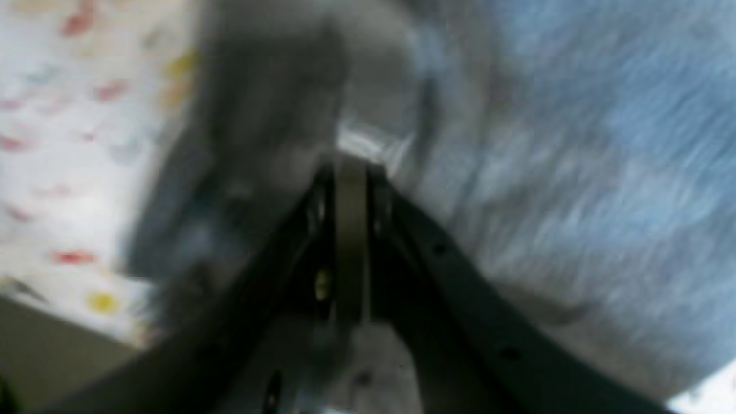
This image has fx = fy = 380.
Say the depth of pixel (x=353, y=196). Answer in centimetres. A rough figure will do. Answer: I'd estimate 9 cm.
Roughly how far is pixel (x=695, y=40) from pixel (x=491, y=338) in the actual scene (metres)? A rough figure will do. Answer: My estimate is 0.12 m.
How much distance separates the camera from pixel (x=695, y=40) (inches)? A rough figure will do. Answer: That's 4 in.
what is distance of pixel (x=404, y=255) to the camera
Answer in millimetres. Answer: Around 83 mm.
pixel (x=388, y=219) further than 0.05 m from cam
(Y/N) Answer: Y
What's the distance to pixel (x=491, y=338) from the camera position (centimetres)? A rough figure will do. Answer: Around 6 cm.
